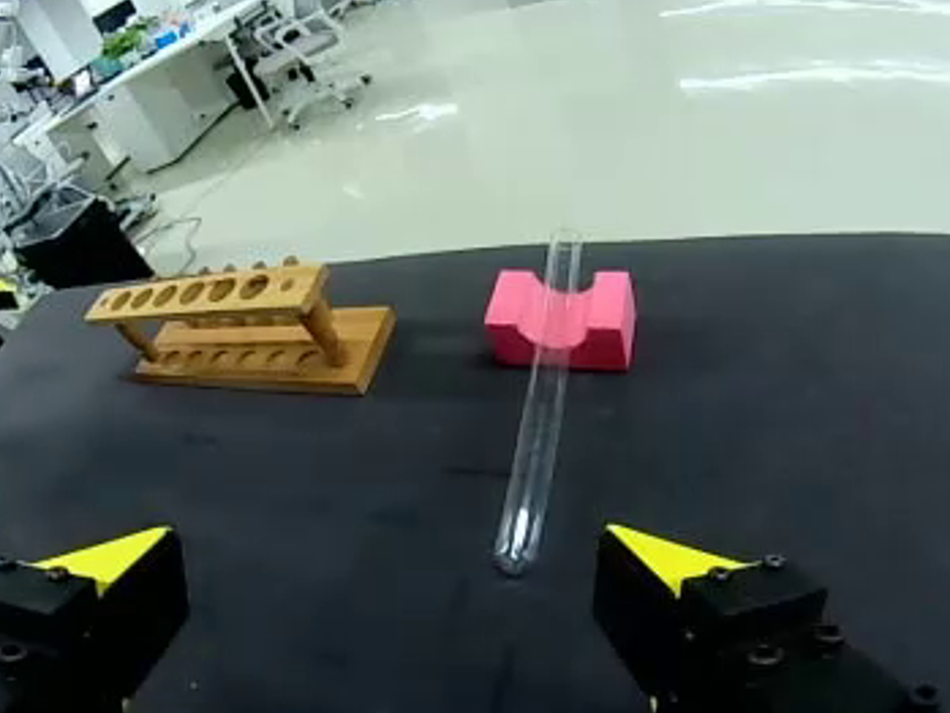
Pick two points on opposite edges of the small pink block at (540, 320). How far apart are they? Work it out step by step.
Physical size ≈ 8.3 cm
Edge pixels: (485, 319), (635, 322)
Size in the image = √((635 − 485)² + (322 − 319)²) = 150 px
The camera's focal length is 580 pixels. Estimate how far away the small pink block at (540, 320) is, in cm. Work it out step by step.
Depth = focal length × physical size / size in the image = 580 × 8.3 / 150 = 32.1 cm
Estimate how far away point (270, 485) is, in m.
0.345
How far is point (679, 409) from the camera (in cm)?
27.7
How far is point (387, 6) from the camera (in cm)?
456.1
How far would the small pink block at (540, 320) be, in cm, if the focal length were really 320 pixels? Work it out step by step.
Depth = focal length × physical size / size in the image = 320 × 8.3 / 150 = 17.7 cm
